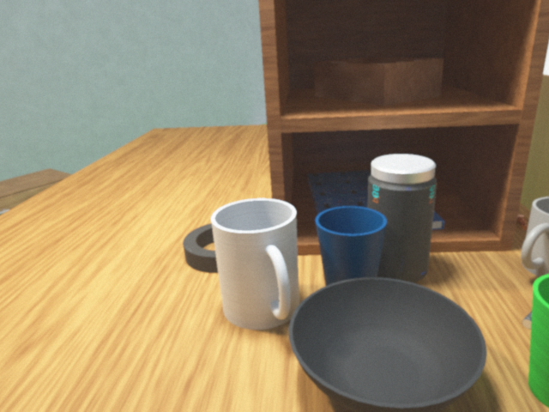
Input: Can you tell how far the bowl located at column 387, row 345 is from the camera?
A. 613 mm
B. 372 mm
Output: B.
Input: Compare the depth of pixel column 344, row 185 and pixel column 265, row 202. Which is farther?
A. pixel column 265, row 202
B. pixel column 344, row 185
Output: B.
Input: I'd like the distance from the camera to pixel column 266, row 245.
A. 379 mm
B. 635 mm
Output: A.
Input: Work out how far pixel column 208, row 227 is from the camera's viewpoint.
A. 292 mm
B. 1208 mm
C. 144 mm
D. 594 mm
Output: D.
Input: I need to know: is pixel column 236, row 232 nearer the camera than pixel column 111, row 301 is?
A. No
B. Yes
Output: B.
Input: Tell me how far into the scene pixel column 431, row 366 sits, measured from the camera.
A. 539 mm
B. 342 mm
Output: B.
